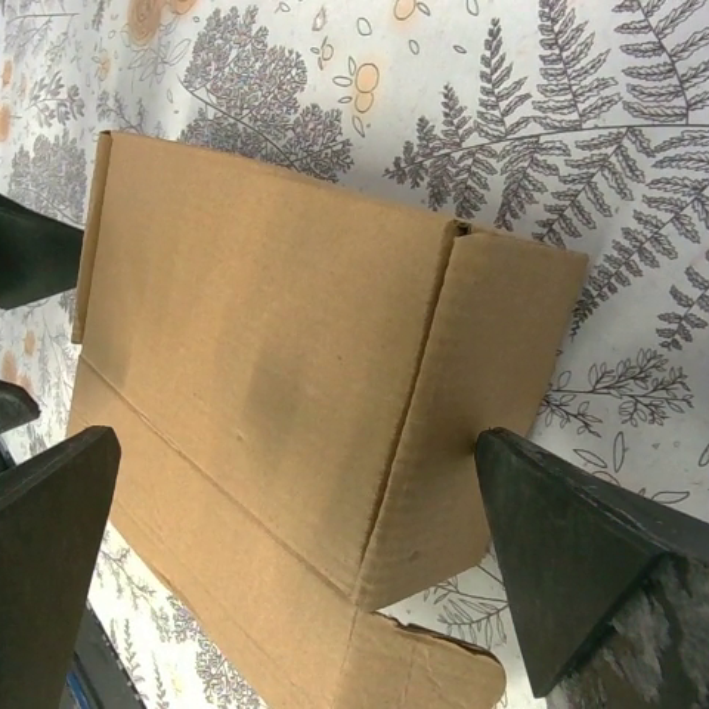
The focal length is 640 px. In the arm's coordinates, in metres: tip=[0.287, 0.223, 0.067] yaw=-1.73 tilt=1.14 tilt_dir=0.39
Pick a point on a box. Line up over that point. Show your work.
Box: at (318, 328)
Going straight down, the gripper lands at: (322, 437)
Gap right in the picture ≈ 0.000 m
Gap up in the picture ≈ 0.026 m
Picture right, in the arm's axes = (cos(yaw), sin(yaw)) = (cos(-1.73), sin(-1.73)) = (-0.159, -0.987)
Picture up, in the arm's axes = (-sin(yaw), cos(yaw)) = (0.987, -0.159)
Move = gap right × picture right + gap up × picture up = 0.000 × (-0.159, -0.987) + 0.026 × (0.987, -0.159) = (0.026, -0.004) m
Target = tip + move = (0.287, 0.223) + (0.026, -0.004) = (0.313, 0.219) m
Length of the move = √(0.026² + (-0.004)²) = 0.026 m
Lined up before moving (within 0.02 m)? 0.026 ≥ 0.02, so no
